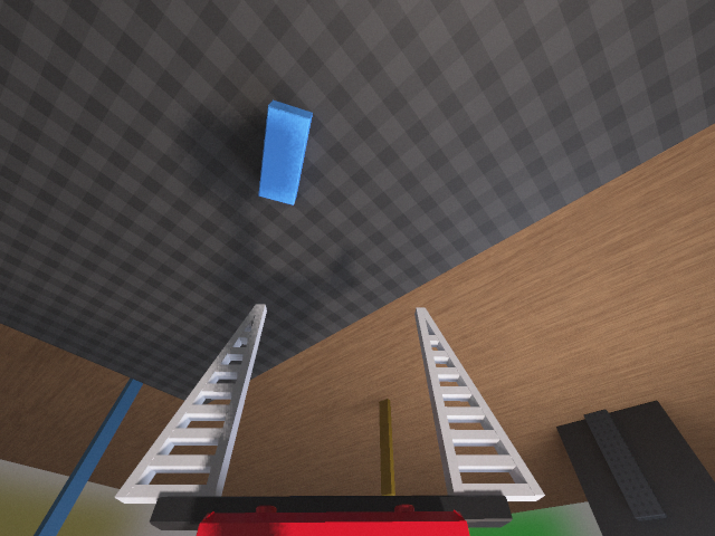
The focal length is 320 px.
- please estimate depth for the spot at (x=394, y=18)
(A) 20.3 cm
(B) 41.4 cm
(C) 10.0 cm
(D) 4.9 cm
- (A) 20.3 cm
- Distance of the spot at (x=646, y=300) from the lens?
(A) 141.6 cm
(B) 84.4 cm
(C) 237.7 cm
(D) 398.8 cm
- (A) 141.6 cm
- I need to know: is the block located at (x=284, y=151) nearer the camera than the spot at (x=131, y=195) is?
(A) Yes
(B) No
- (A) Yes
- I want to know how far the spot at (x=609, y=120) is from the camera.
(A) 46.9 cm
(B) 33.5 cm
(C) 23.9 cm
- (C) 23.9 cm
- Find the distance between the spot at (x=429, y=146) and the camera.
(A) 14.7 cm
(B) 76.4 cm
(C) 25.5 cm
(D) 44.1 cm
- (C) 25.5 cm
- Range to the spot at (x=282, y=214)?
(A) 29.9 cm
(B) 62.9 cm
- (A) 29.9 cm
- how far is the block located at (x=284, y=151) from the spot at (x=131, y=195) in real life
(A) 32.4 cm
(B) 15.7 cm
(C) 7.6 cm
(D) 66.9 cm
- (B) 15.7 cm
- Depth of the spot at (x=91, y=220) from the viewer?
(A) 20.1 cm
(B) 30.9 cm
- (B) 30.9 cm
